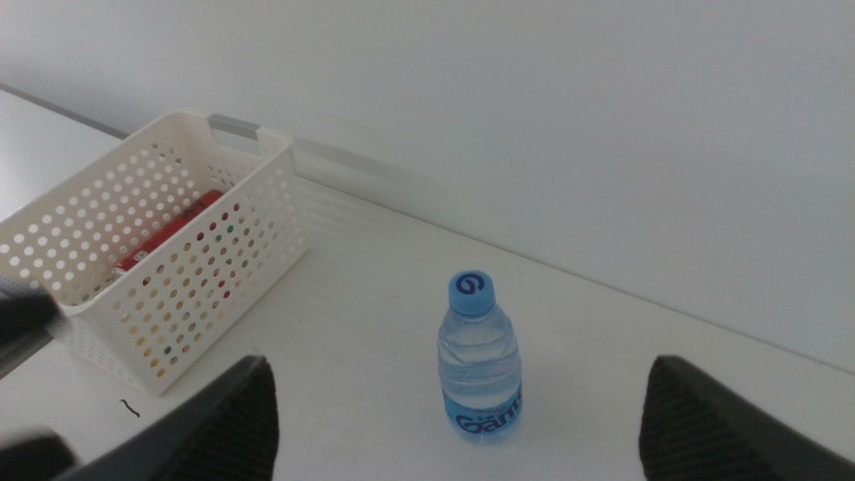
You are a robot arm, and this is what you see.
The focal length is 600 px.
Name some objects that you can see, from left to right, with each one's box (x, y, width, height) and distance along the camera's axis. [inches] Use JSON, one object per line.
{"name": "white plastic basket", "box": [0, 111, 306, 283], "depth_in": 20.0}
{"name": "red object", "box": [114, 190, 109, 87], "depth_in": 28.9}
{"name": "blue water bottle", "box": [438, 271, 84, 173], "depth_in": 16.5}

